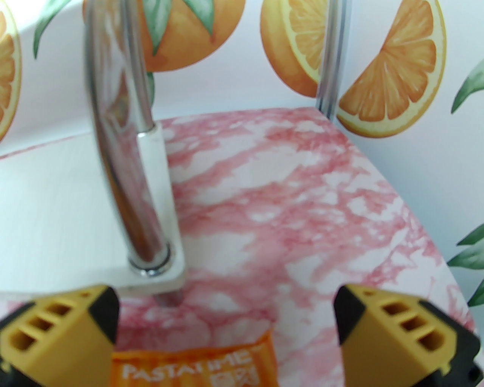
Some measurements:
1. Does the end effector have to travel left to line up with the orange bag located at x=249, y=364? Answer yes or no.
no
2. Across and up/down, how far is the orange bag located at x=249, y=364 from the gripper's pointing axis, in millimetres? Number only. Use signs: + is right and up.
[14, -99]
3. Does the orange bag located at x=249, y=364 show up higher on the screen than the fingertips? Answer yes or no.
no
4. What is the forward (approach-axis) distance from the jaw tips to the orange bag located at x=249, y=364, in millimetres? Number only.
11
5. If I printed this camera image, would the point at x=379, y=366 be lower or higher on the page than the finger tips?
lower
